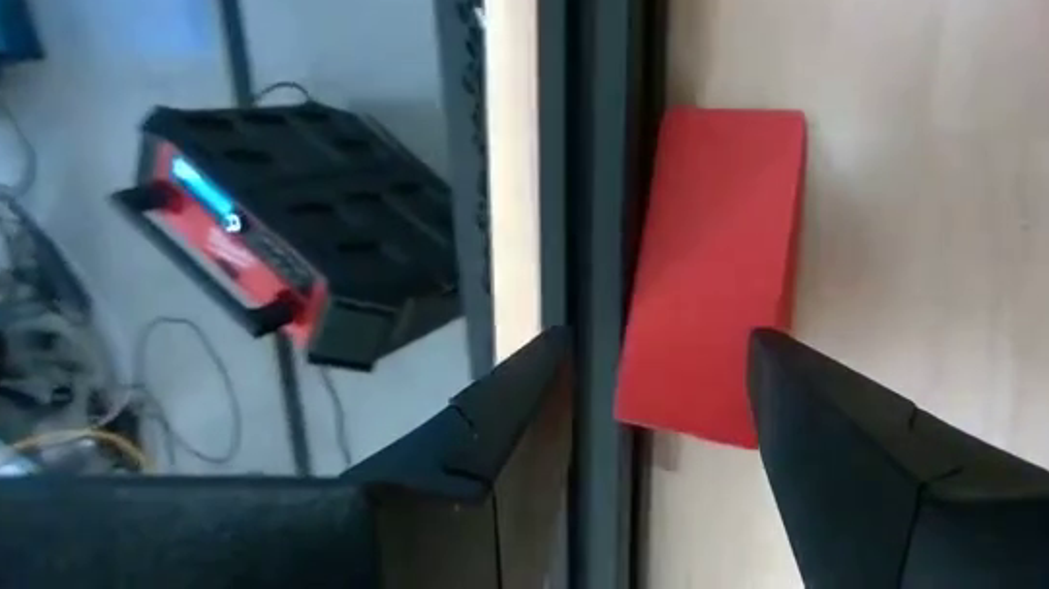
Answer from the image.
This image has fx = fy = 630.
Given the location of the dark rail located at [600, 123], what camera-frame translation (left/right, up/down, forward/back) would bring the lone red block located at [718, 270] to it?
2 centimeters left / 3 centimeters up / 0 centimeters forward.
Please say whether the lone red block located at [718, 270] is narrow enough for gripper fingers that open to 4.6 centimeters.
Yes.
